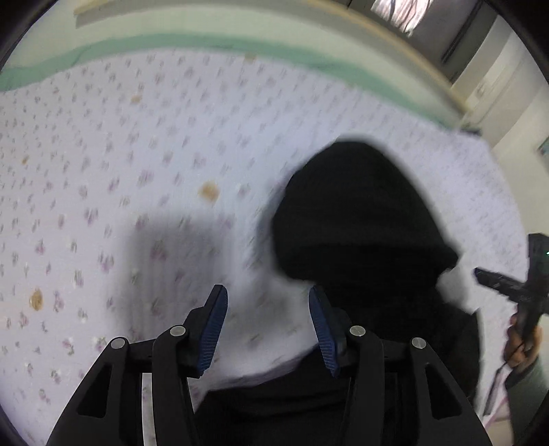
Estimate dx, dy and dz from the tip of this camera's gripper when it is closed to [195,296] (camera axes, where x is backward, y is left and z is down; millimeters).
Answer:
(-20, 57, 12)

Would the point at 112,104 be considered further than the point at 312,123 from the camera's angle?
No

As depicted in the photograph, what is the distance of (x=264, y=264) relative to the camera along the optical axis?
7.03 inches

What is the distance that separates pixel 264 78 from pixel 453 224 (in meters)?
0.459

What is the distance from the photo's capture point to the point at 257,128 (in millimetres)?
234

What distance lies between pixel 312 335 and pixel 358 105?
1.286 feet

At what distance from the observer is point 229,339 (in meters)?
0.146

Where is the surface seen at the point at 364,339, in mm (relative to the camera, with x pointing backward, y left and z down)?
(-69, -36, 40)

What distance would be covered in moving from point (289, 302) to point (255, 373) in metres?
0.066

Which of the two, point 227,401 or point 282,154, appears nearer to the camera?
point 227,401

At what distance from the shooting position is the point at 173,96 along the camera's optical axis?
0.690ft

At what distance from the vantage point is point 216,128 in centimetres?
21.4

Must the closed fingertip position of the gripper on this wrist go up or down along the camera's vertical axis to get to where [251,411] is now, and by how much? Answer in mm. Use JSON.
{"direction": "down", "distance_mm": 102}

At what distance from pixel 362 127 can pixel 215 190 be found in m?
0.284

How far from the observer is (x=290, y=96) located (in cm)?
27.6

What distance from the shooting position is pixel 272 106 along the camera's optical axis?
0.846ft

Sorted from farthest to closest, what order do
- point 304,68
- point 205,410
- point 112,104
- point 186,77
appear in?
point 304,68 > point 186,77 > point 112,104 > point 205,410

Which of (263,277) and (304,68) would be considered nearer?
(263,277)

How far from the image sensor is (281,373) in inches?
5.75

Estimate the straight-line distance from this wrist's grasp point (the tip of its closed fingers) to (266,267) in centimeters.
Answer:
4.8

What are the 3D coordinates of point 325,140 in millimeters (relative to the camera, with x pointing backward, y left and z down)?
(-268, -74, -129)

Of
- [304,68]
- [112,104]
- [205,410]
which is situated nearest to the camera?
[205,410]

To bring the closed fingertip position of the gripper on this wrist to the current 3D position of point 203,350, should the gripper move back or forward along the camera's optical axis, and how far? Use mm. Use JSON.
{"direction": "back", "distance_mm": 60}

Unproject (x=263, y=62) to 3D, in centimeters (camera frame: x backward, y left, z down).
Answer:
(-27.4, 1.4, -29.1)

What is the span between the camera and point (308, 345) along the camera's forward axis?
0.533 feet

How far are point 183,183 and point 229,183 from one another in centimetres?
4.4

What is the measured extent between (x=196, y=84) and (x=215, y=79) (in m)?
0.030
